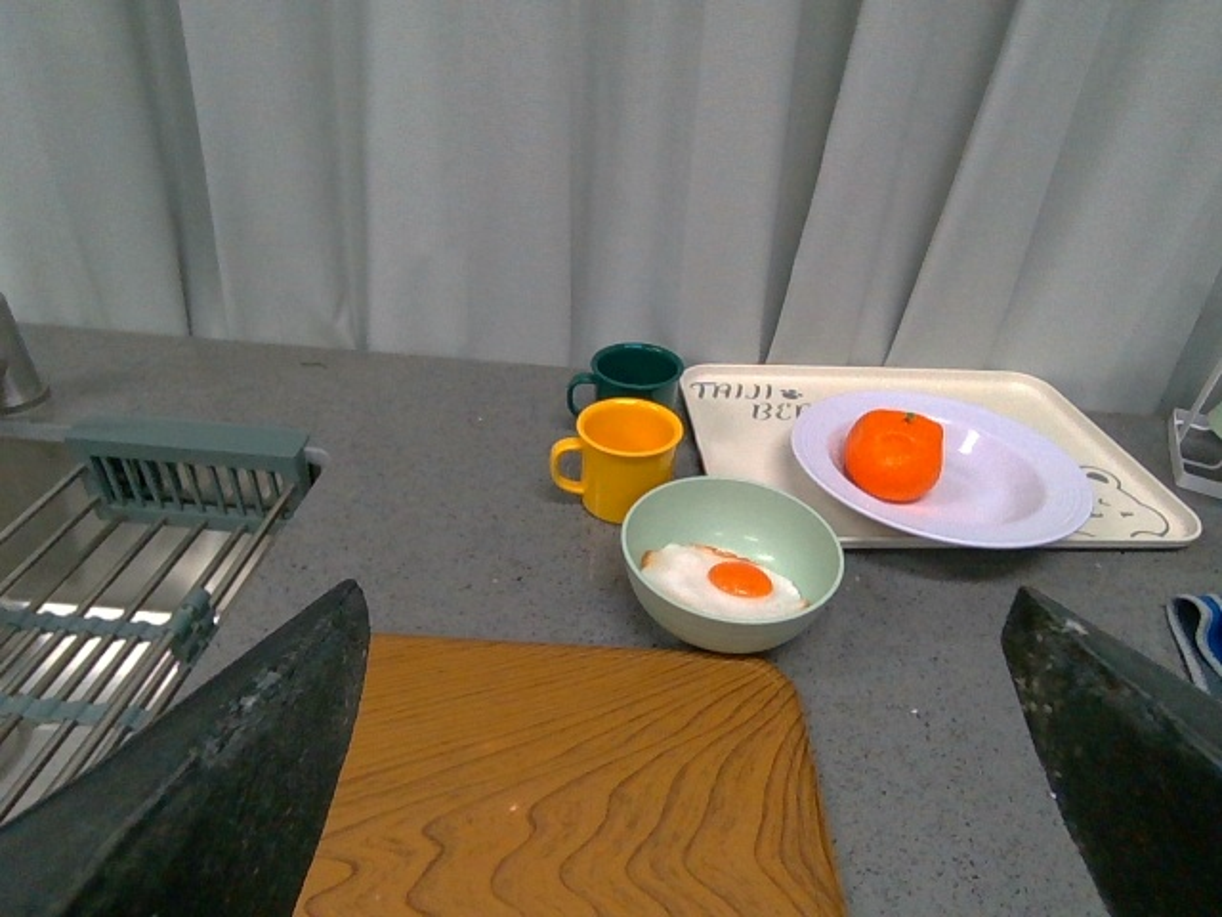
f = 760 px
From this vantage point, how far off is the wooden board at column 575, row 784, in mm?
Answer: ~371 mm
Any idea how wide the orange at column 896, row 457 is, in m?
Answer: ~0.074 m
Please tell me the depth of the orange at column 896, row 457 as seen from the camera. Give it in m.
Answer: ~0.566 m
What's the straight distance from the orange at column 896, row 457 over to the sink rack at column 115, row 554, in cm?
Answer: ~61.6 cm
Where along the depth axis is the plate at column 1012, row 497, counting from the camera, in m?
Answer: ~0.606 m
